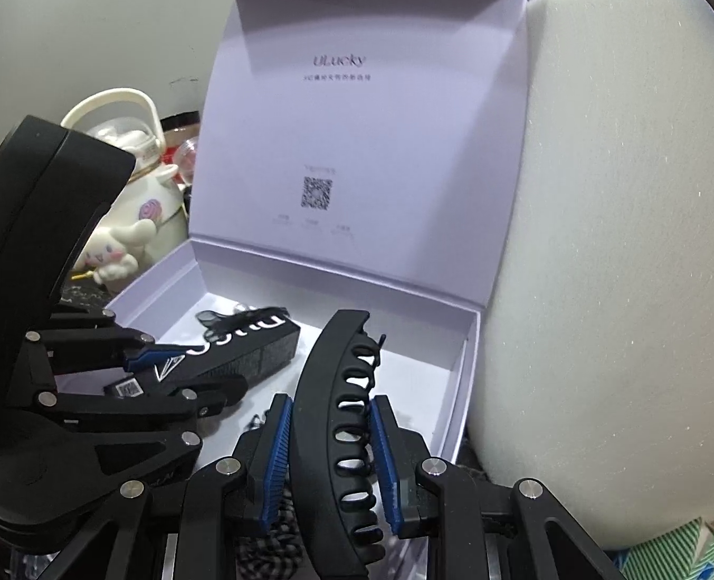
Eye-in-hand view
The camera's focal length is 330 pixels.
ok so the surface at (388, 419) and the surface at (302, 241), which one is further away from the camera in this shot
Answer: the surface at (302, 241)
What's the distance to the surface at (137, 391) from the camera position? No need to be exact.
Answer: 5 inches
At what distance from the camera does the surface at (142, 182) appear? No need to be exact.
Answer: 8 inches
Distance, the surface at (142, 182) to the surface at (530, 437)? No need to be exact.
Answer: 12 inches
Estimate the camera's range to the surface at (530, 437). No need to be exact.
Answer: 5 inches
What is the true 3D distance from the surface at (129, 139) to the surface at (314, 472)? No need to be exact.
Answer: 10 inches
